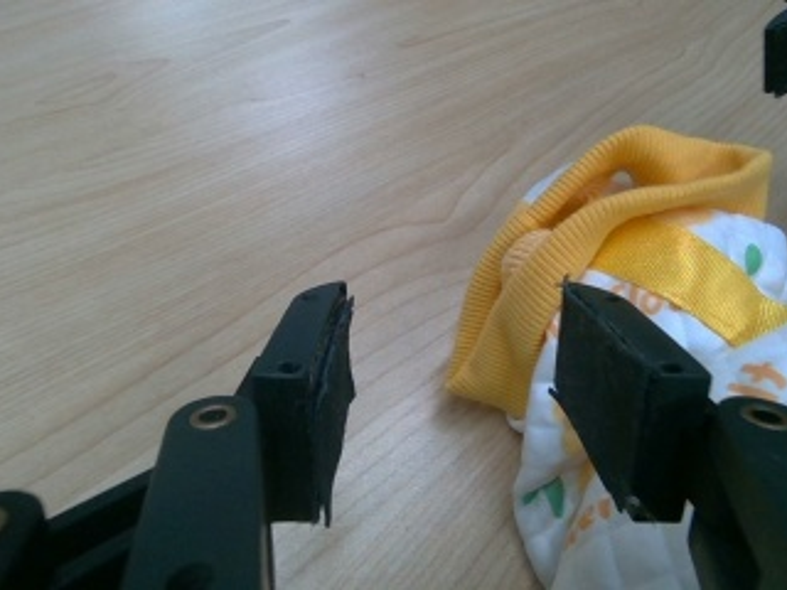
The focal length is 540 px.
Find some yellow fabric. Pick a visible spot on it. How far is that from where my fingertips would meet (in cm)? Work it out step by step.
Where the fingertips would meet: at (444, 330), depth ≈ 11.4 cm
Yellow fabric: at (689, 173), depth ≈ 14.5 cm
Forward = object depth - fingertip depth = 14.5 - 11.4 = 3.1 cm
Right of the fingertips ≈ 7.0 cm
Down from the fingertips ≈ -4.1 cm
Total distance = sqrt(forward^2 + right^2 + down^2) = sqrt(3.1^2 + 7.0^2 + (-4.1)^2) = 8.7 cm
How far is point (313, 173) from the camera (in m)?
0.227
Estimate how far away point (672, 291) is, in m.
0.126
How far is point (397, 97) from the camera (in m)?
0.264
